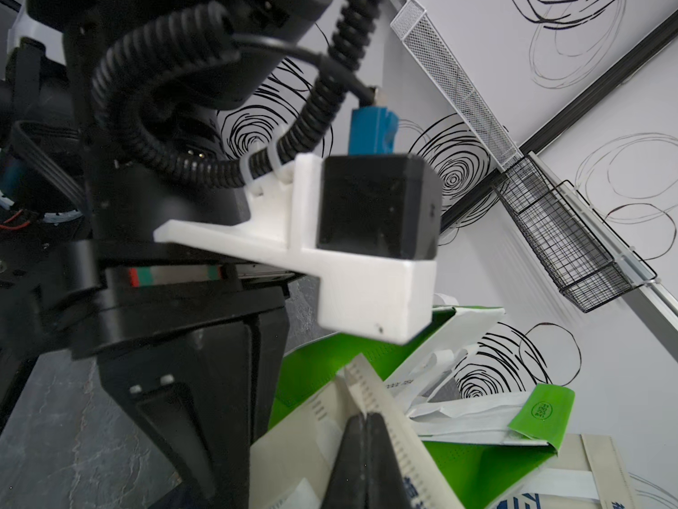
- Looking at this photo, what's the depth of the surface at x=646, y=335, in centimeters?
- I'd say 50.0 centimeters.
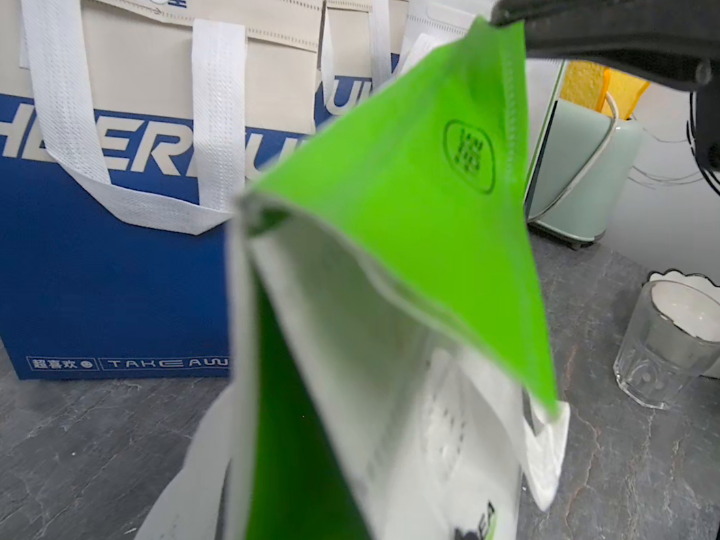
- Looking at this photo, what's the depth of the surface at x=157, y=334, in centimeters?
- I'd say 35.5 centimeters.
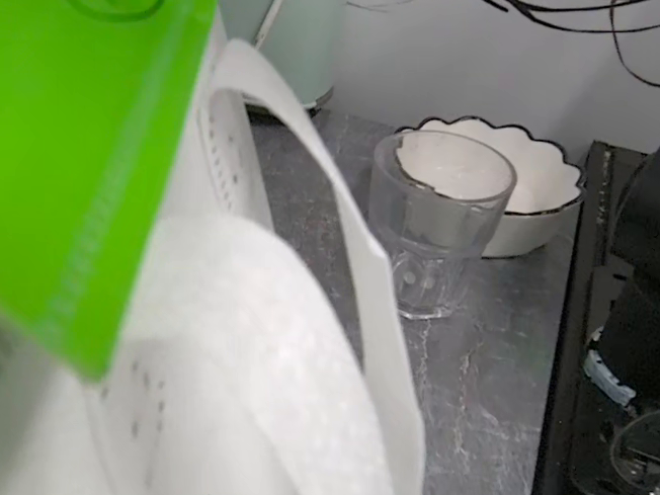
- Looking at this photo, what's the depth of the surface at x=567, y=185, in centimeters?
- I'd say 53.2 centimeters.
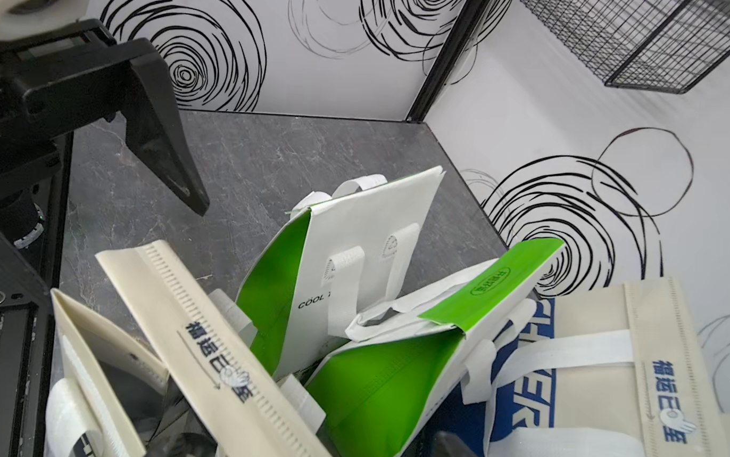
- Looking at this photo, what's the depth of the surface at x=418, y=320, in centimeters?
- I'd say 22.9 centimeters.
